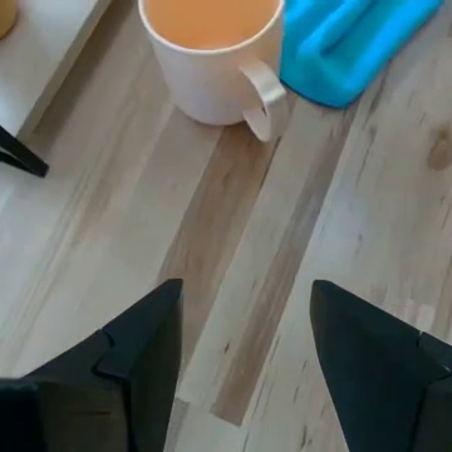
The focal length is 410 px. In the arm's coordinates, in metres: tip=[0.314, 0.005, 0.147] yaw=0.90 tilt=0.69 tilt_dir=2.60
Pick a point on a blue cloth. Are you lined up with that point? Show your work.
Blue cloth: at (347, 35)
Going straight down, the gripper lands at: (262, 341)
Gap right in the image ≈ 0.074 m
Gap up in the image ≈ 0.225 m
Image right, in the arm's axes = (cos(yaw), sin(yaw)) = (cos(0.90), sin(0.90)) = (0.622, 0.783)
Image up, in the arm's axes = (-sin(yaw), cos(yaw)) = (-0.783, 0.622)
Move = gap right * image right + gap up * image up = 0.074 * (0.622, 0.783) + 0.225 * (-0.783, 0.622) = (-0.130, 0.198) m
New position = tip + move = (0.314, 0.005) + (-0.130, 0.198) = (0.184, 0.203) m
Length of the move = sqrt((-0.130)^2 + 0.198^2) = 0.237 m
Lined up (within 0.02 m)? 0.237 >= 0.02, so no
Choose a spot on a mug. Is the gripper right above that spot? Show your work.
Mug: at (227, 89)
Going straight down, the gripper lands at: (262, 341)
Gap right in the image ≈ -0.014 m
Gap up in the image ≈ 0.148 m
Image right, in the arm's axes = (cos(yaw), sin(yaw)) = (cos(0.90), sin(0.90)) = (0.622, 0.783)
Image up, in the arm's axes = (-sin(yaw), cos(yaw)) = (-0.783, 0.622)
Move = gap right * image right + gap up * image up = -0.014 * (0.622, 0.783) + 0.148 * (-0.783, 0.622) = (-0.125, 0.081) m
New position = tip + move = (0.314, 0.005) + (-0.125, 0.081) = (0.189, 0.086) m
Length of the move = sqrt((-0.125)^2 + 0.081^2) = 0.149 m
Lined up (within 0.02 m)? 0.149 >= 0.02, so no
